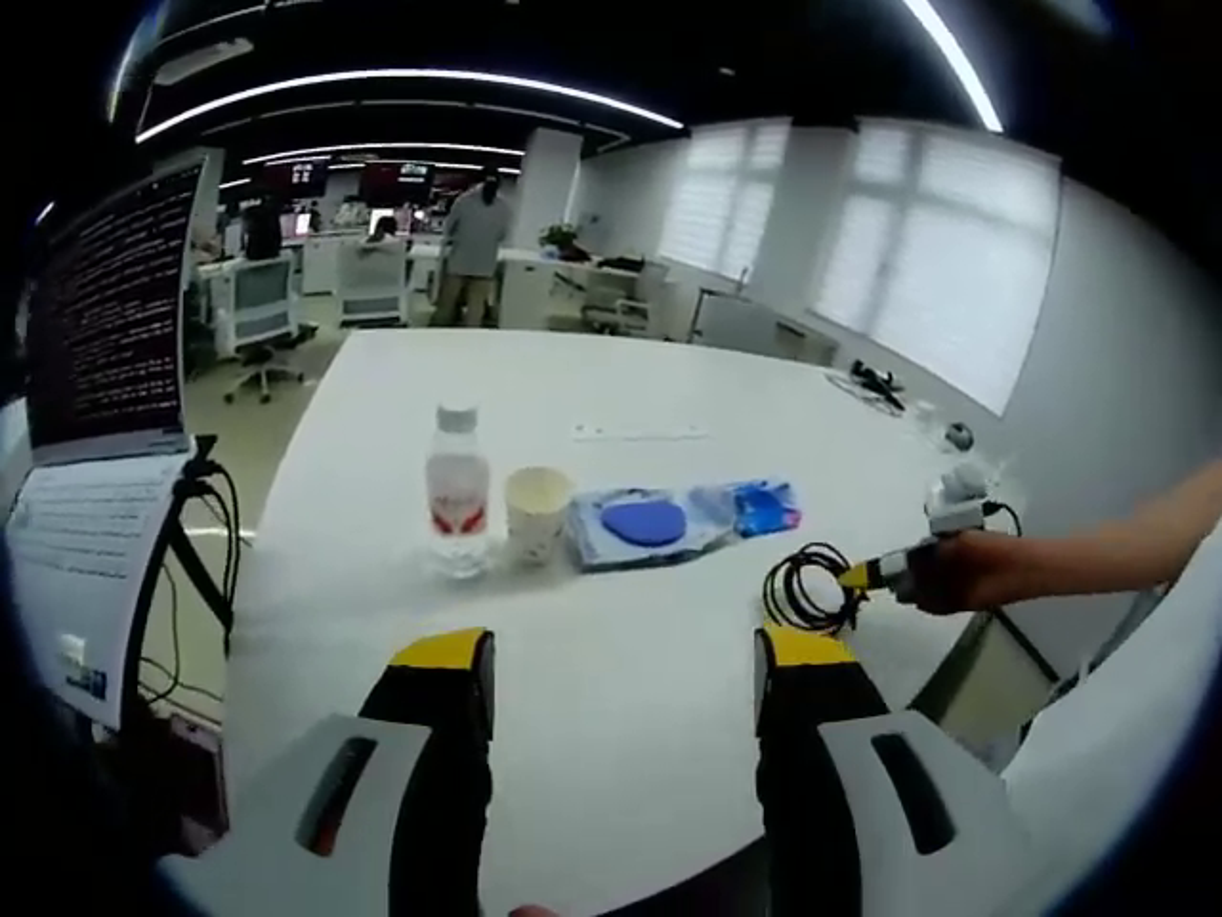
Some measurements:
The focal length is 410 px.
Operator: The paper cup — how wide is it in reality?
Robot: 5.2 centimeters
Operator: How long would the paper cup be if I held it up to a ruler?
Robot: 10.0 centimeters
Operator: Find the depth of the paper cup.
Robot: 38.8 centimeters
